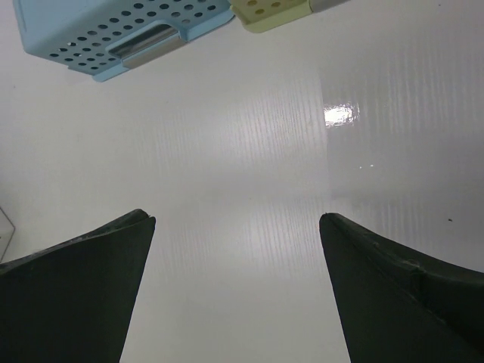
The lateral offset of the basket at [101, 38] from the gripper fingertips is 0.130 m left.
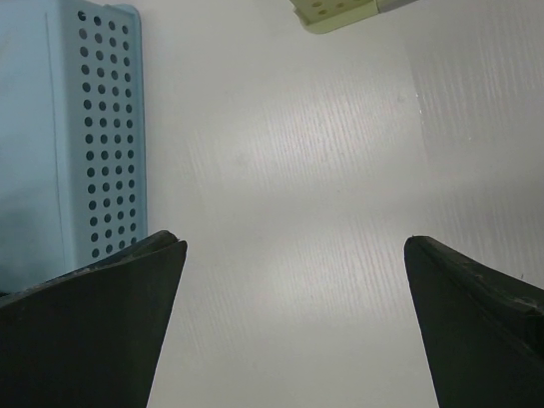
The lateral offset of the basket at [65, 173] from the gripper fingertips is 0.195 m left.
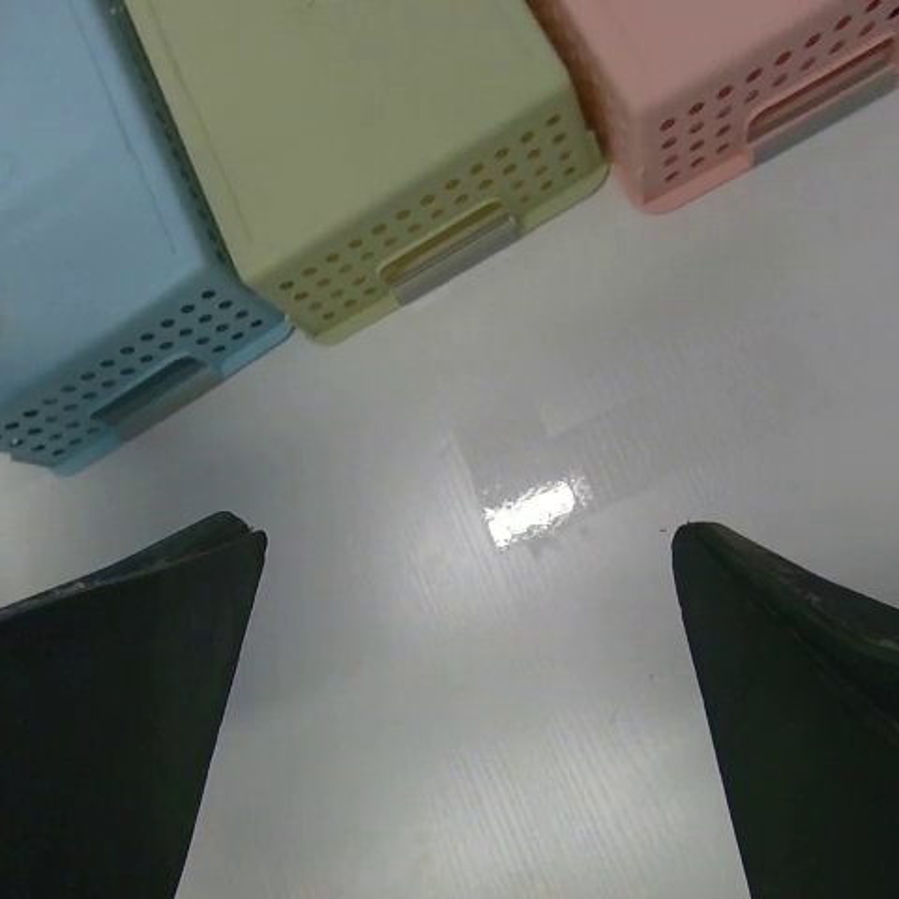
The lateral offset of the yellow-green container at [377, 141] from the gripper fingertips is 0.047 m left.
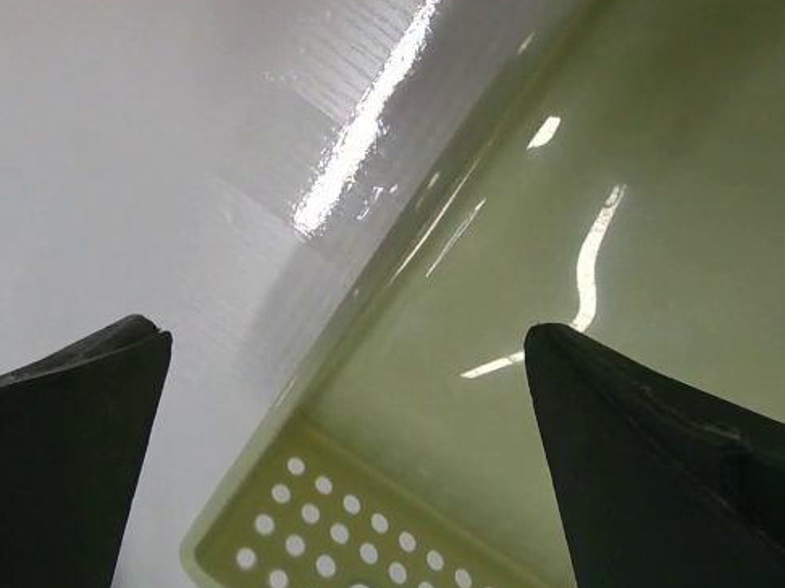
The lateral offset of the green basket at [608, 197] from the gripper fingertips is 0.086 m right.
